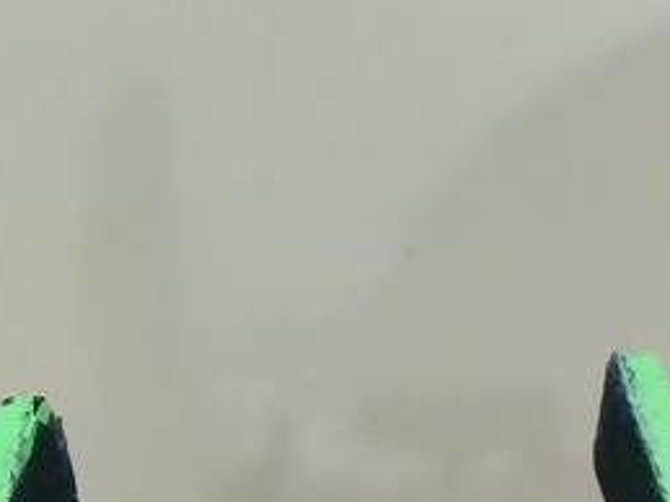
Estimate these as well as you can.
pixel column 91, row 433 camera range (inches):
15.8
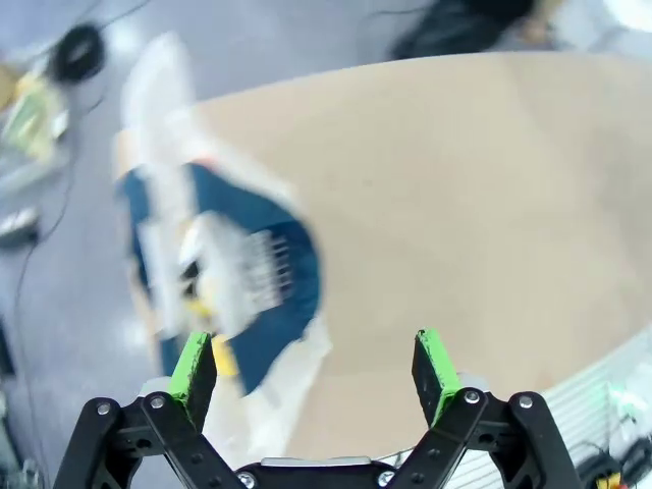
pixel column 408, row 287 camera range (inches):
20.2
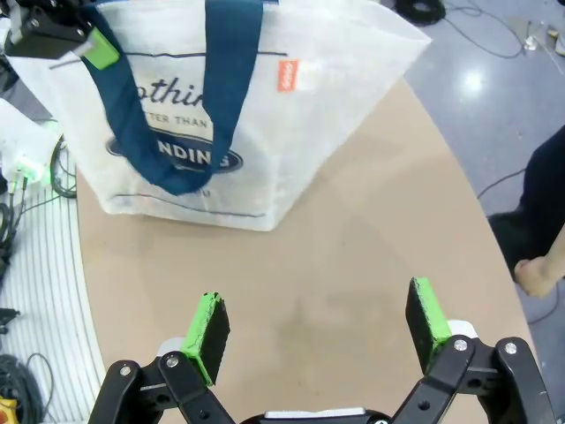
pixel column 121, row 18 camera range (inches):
6.7
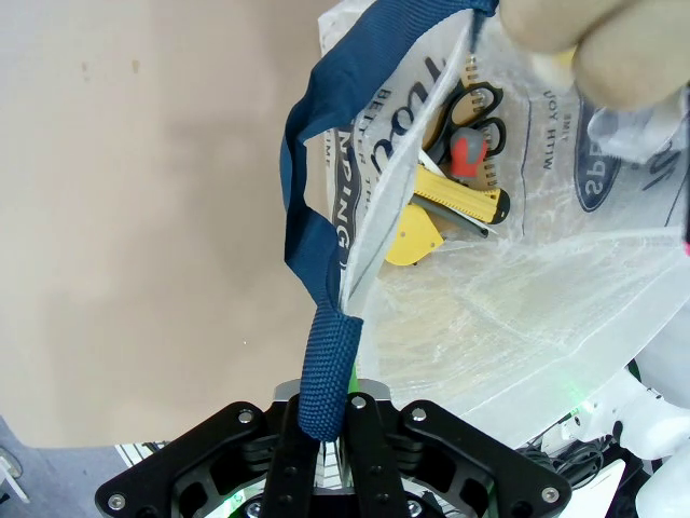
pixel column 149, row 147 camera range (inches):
12.6
